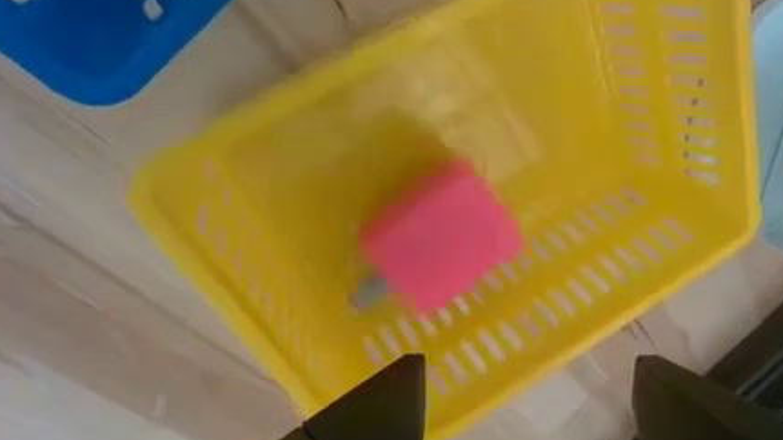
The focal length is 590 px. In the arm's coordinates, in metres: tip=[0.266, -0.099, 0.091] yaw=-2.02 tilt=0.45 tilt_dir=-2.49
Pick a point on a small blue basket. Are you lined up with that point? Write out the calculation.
Small blue basket: pixel (75, 17)
Where the gripper would land: (418, 222)
Offset right in the picture: about -0.062 m
Offset up in the picture: about 0.059 m
Picture right, in the arm's axes = (cos(yaw), sin(yaw)) = (cos(-2.02), sin(-2.02)) = (-0.434, -0.901)
Picture up, in the arm's axes = (-sin(yaw), cos(yaw)) = (0.901, -0.434)
Move = offset right * picture right + offset up * picture up = -0.062 * (-0.434, -0.901) + 0.059 * (0.901, -0.434) = (0.080, 0.030) m
Goal = tip + move = (0.266, -0.099) + (0.080, 0.030) = (0.346, -0.069) m
Length of the move = sqrt(0.080^2 + 0.030^2) = 0.085 m
Lined up (within 0.02 m)? 0.085 >= 0.02, so no
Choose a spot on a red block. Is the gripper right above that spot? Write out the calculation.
Red block: pixel (436, 242)
Where the gripper would land: (418, 222)
Offset right in the picture: about 0.005 m
Offset up in the picture: about -0.008 m
Picture right, in the arm's axes = (cos(yaw), sin(yaw)) = (cos(-2.02), sin(-2.02)) = (-0.434, -0.901)
Picture up, in the arm's axes = (-sin(yaw), cos(yaw)) = (0.901, -0.434)
Move = offset right * picture right + offset up * picture up = 0.005 * (-0.434, -0.901) + (-0.008) * (0.901, -0.434) = (-0.009, -0.001) m
Goal = tip + move = (0.266, -0.099) + (-0.009, -0.001) = (0.257, -0.100) m
Length of the move = sqrt((-0.009)^2 + (-0.001)^2) = 0.009 m
Lined up (within 0.02 m)? 0.009 < 0.02, so yes
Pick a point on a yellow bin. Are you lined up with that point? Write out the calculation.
Yellow bin: pixel (562, 126)
Where the gripper would land: (418, 222)
Offset right in the picture: about 0.066 m
Offset up in the picture: about 0.008 m
Picture right, in the arm's axes = (cos(yaw), sin(yaw)) = (cos(-2.02), sin(-2.02)) = (-0.434, -0.901)
Picture up, in the arm's axes = (-sin(yaw), cos(yaw)) = (0.901, -0.434)
Move = offset right * picture right + offset up * picture up = 0.066 * (-0.434, -0.901) + 0.008 * (0.901, -0.434) = (-0.021, -0.063) m
Goal = tip + move = (0.266, -0.099) + (-0.021, -0.063) = (0.245, -0.162) m
Length of the move = sqrt((-0.021)^2 + (-0.063)^2) = 0.066 m
Lined up (within 0.02 m)? 0.066 >= 0.02, so no
